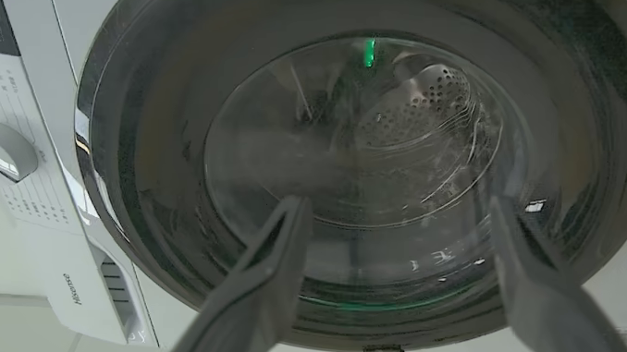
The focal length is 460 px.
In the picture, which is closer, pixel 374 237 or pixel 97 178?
pixel 97 178

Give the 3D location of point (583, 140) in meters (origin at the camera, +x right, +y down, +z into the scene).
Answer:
(0.224, -0.030, 0.351)

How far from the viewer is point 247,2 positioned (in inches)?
12.28

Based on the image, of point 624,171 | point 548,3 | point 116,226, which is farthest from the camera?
point 116,226

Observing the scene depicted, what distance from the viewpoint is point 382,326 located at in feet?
1.737

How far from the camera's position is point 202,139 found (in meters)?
0.401

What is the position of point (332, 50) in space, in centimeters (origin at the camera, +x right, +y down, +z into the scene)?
(1.5, -9.9, 36.5)

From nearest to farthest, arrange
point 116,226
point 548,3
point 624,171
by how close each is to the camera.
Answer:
point 548,3, point 624,171, point 116,226

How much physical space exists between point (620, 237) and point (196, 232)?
0.413 m

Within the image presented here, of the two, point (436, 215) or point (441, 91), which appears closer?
point (441, 91)

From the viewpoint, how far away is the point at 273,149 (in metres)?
0.450

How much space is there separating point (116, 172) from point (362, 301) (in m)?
0.293

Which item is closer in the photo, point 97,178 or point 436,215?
point 97,178

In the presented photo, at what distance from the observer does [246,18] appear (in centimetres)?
31.9

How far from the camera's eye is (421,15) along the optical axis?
11.97 inches

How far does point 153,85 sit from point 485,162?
30.3 cm

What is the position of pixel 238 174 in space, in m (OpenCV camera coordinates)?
(-0.070, -0.002, 0.451)

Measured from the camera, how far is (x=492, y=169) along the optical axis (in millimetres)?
437

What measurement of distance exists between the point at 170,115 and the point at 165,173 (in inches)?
2.38

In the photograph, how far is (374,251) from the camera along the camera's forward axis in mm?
533

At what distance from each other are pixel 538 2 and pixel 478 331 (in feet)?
1.222

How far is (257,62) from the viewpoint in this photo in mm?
346

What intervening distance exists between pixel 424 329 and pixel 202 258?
259 mm
